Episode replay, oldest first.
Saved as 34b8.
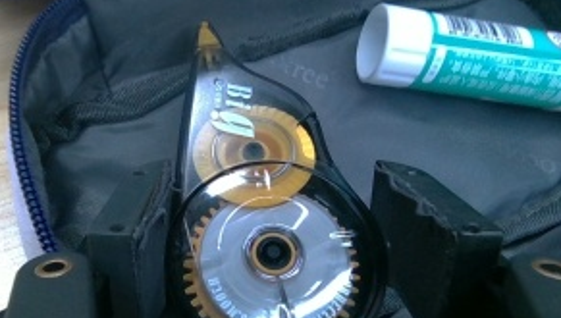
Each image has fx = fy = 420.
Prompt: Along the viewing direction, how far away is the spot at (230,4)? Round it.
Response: ~14 cm

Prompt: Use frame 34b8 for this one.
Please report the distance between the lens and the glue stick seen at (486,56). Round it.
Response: ~14 cm

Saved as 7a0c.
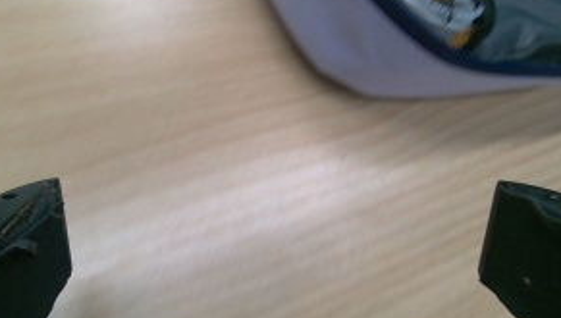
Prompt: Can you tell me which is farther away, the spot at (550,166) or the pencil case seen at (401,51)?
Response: the spot at (550,166)

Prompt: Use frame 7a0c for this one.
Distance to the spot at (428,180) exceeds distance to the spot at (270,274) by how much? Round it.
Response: ~3 cm

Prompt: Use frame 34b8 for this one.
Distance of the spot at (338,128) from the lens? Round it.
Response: ~15 cm

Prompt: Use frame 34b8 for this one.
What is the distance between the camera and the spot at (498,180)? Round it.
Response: ~15 cm

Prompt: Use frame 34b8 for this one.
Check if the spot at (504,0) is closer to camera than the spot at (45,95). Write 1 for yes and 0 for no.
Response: 0

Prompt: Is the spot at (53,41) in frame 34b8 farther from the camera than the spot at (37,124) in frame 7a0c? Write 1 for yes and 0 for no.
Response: 0

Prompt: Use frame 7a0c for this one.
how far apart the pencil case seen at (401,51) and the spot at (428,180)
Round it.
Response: ~5 cm

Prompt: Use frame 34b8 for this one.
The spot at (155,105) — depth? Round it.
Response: ~13 cm

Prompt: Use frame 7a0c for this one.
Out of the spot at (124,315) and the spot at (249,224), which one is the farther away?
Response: the spot at (249,224)

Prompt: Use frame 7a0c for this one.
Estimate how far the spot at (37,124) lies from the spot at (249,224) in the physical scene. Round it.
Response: ~8 cm

